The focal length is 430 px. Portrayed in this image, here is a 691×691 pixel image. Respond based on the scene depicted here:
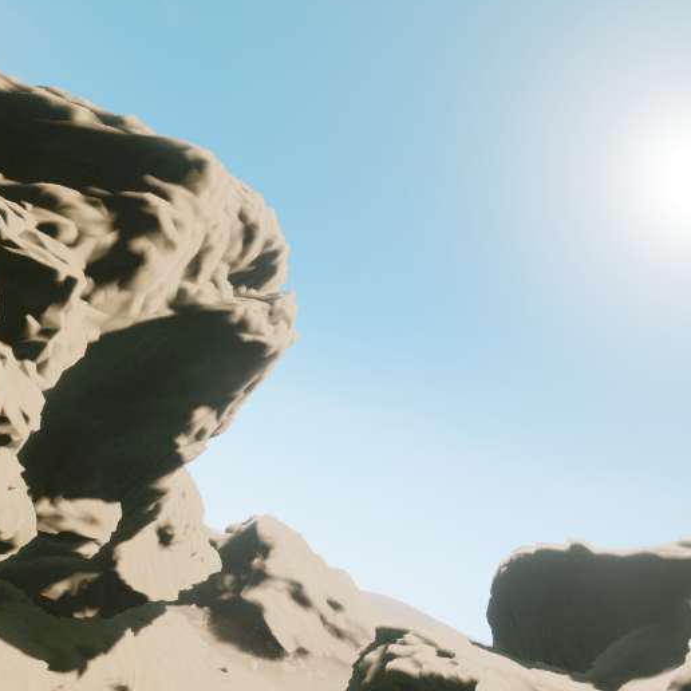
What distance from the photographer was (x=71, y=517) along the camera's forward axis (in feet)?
100

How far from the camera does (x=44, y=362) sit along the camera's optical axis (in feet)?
66.4

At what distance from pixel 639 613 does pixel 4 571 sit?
5546 cm

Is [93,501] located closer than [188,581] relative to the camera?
Yes

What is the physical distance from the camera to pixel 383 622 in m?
44.4

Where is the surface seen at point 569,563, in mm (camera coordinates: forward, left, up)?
(48375, -23918, -23124)

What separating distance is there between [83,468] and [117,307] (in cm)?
1416

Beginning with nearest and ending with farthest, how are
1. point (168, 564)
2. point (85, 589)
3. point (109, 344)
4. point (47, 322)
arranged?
point (47, 322)
point (109, 344)
point (85, 589)
point (168, 564)

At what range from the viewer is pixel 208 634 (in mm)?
78635

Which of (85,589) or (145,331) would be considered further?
(85,589)

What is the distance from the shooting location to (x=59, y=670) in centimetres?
3252

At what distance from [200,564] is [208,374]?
29.0 m

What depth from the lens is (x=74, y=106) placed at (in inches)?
955

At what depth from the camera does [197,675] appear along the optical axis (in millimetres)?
43713

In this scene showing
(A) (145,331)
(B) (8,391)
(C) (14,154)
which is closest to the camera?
(B) (8,391)

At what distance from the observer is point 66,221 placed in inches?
799

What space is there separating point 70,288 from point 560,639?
5314 centimetres

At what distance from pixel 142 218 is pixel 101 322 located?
6.66 m

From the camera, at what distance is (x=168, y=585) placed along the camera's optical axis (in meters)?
40.5

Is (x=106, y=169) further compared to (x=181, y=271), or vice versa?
(x=181, y=271)

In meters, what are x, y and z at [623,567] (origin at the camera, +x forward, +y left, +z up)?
(43.83, -26.74, -21.22)

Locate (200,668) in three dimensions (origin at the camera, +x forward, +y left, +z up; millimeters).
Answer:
(45035, 15094, -32964)

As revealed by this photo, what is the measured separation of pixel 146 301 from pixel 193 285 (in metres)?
4.27
